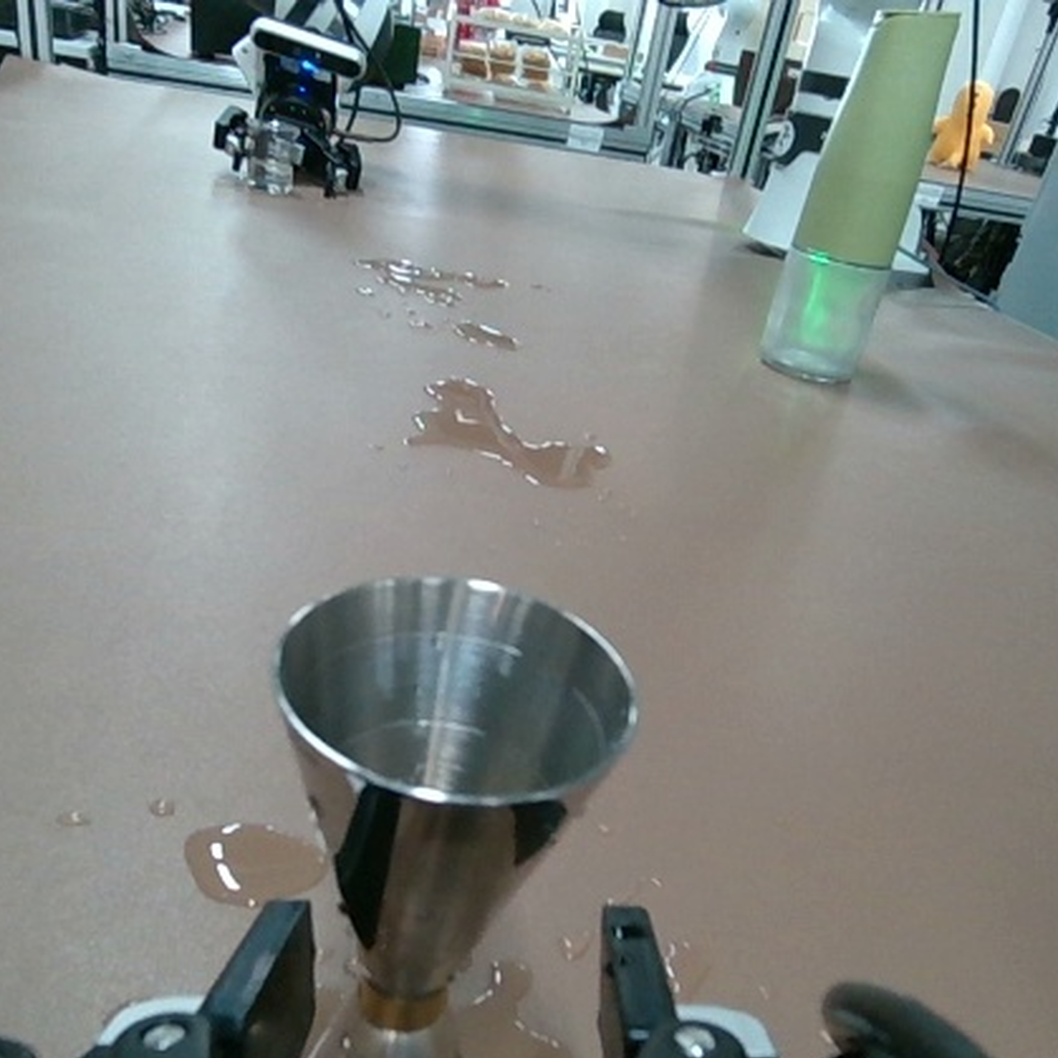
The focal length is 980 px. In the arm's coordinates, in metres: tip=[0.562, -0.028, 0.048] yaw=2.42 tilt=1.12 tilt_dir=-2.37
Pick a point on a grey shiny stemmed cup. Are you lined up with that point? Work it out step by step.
Grey shiny stemmed cup: pixel (445, 758)
Spot straight below the gripper: (453, 986)
Gap right in the picture ≈ -0.006 m
Gap up in the picture ≈ 0.005 m
Picture right, in the arm's axes = (cos(yaw), sin(yaw)) = (cos(2.42), sin(2.42)) = (-0.751, 0.661)
Picture up, in the arm's axes = (-sin(yaw), cos(yaw)) = (-0.661, -0.751)
Move = gap right × picture right + gap up × picture up = -0.006 × (-0.751, 0.661) + 0.005 × (-0.661, -0.751) = (0.001, -0.008) m
Goal = tip + move = (0.562, -0.028) + (0.001, -0.008) = (0.563, -0.036) m
Distance to move = √(0.001² + (-0.008)²) = 0.008 m
Lined up (within 0.02 m)? 0.008 < 0.02, so yes
